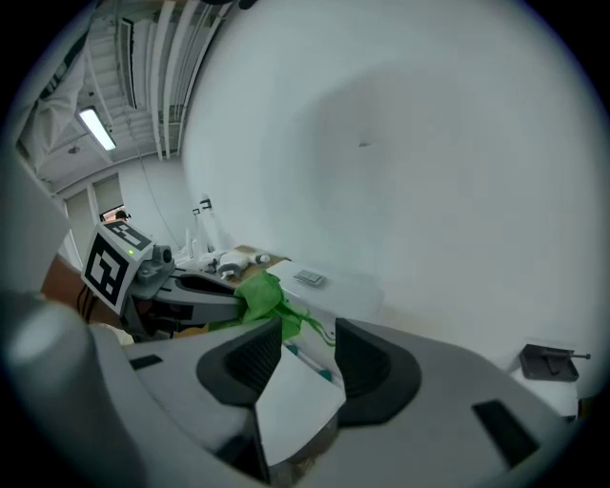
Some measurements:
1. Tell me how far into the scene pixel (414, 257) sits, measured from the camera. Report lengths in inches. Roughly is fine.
12
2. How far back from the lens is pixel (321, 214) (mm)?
468
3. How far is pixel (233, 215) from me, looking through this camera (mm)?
1026
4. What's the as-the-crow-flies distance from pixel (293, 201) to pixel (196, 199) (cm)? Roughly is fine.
242
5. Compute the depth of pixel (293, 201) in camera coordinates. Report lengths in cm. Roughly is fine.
54
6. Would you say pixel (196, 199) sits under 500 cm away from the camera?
yes
